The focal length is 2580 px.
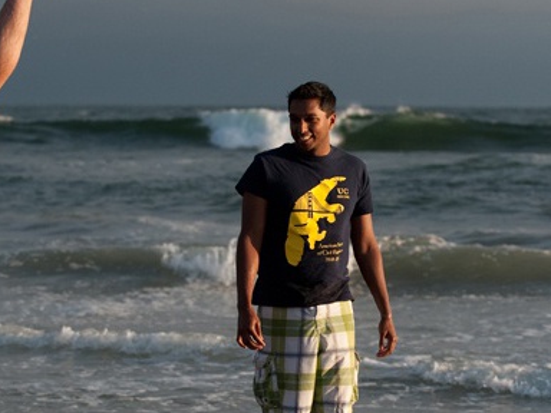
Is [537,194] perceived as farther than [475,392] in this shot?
Yes

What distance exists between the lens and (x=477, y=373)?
16428 millimetres

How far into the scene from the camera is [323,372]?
10.1 metres

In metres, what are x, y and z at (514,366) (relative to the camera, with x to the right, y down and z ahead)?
(1.56, 1.04, 16.82)

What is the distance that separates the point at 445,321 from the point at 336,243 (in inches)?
435

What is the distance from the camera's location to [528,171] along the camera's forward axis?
4511 centimetres

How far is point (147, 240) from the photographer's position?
3140 centimetres

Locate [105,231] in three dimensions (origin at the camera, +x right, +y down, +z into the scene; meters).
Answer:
(-2.22, 0.33, 33.57)

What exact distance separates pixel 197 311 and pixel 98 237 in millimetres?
9942

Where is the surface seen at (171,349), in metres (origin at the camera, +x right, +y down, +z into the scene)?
(-0.75, 1.03, 18.56)

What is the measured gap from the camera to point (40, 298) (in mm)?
23807

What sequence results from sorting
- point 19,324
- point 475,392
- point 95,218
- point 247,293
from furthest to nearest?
point 95,218 → point 19,324 → point 475,392 → point 247,293

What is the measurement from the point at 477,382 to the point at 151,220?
20234 mm

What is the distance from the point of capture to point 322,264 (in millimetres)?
10017

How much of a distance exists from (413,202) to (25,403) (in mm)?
23455

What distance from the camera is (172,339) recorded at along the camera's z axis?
1887cm

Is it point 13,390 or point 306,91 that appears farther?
point 13,390

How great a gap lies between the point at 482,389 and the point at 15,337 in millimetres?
4524

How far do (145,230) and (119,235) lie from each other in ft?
4.35

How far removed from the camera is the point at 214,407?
15.4m

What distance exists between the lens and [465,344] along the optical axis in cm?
1883

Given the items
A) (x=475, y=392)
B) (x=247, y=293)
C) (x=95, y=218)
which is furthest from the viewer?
(x=95, y=218)

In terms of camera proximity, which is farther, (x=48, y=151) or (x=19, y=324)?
(x=48, y=151)
